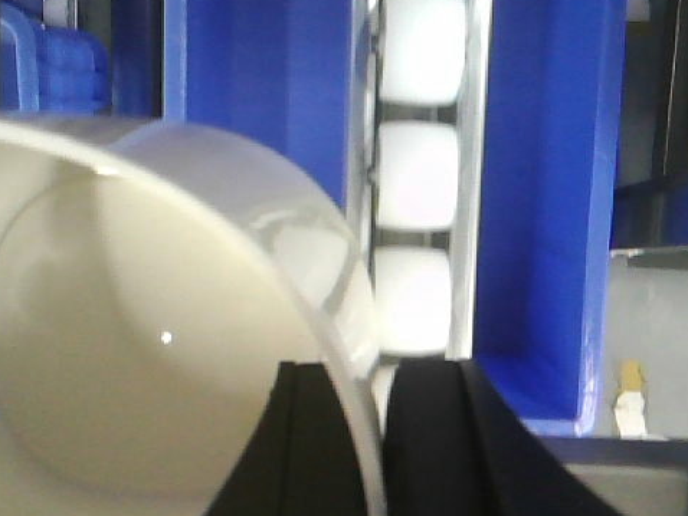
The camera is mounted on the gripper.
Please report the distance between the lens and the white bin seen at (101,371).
166 millimeters
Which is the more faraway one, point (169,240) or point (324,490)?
point (169,240)
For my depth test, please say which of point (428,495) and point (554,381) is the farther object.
point (554,381)
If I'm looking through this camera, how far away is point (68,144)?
90 millimeters
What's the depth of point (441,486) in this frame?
82 millimeters
